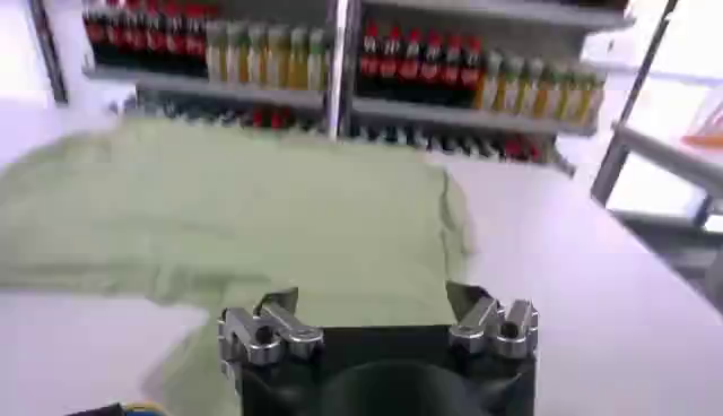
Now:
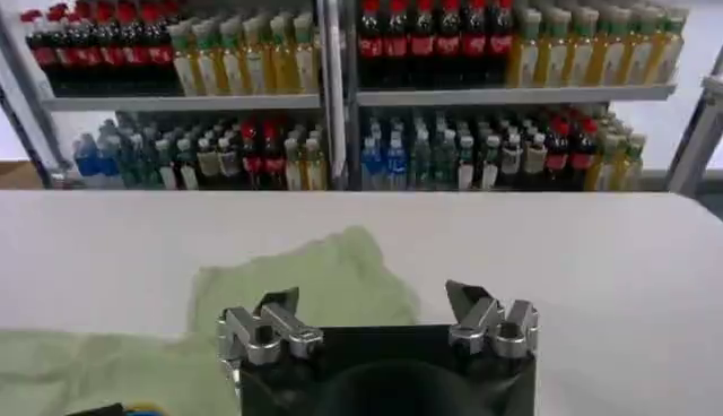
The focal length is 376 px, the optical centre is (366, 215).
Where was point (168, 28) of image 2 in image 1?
[205, 26]
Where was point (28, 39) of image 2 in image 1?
[85, 16]
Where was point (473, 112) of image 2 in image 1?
[446, 133]
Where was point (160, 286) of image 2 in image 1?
[229, 162]
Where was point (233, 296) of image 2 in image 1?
[275, 171]
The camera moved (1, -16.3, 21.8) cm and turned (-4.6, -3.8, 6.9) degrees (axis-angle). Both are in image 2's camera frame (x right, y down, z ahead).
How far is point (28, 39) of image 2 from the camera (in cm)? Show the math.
Match in image 1: (85, 16)
Lens distortion: small
With the camera's turn undone = (85, 16) rotated by (4.6, 3.8, -6.9) degrees = (88, 21)
Shift in x = 88 - 28 = 60 px
Pixels from centre = 88 - 366 = -278 px
Depth = (focal length × move right - pixels from centre × move ahead) / shift = (376 × 1 - (-278) × 21.8) / 60 = (376 - (-6060.4)) / 60 = 6436.4 / 60 = 107.3 cm
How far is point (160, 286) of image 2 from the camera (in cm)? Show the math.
Match in image 1: (229, 162)
Lens distortion: small
With the camera's turn undone = (229, 162) rotated by (4.6, 3.8, -6.9) degrees = (248, 148)
Shift in y = 148 - 286 = -138 px
Pixels from centre = 148 - 215 = -67 px
Depth = (focal length × move down - pixels from centre × move ahead) / shift = (376 × (-16.3) - (-67) × 21.8) / (-138) = (-6128.8 - (-1460.6)) / (-138) = -4668.2 / (-138) = 33.8 cm
